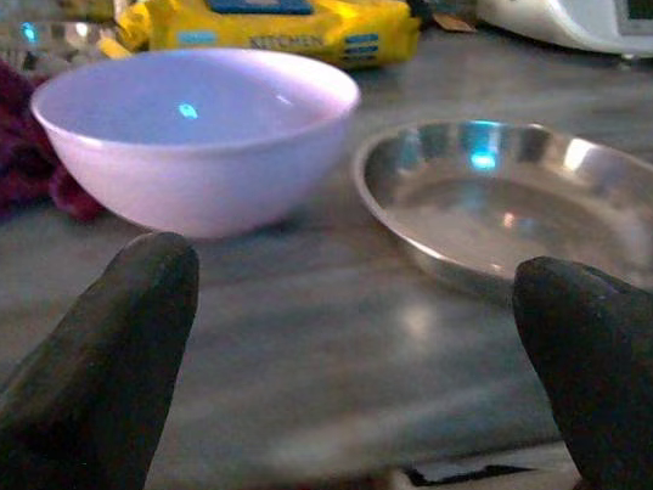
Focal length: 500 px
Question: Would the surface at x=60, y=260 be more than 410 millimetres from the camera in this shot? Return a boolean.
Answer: False

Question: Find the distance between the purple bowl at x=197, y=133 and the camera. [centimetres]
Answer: 27.1 centimetres

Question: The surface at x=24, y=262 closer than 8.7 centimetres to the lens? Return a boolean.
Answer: False

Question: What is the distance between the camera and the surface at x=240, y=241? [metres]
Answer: 0.236 metres

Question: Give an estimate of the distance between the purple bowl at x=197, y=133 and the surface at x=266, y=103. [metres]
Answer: 0.042 metres

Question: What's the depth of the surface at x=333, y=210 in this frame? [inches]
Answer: 10.3 inches

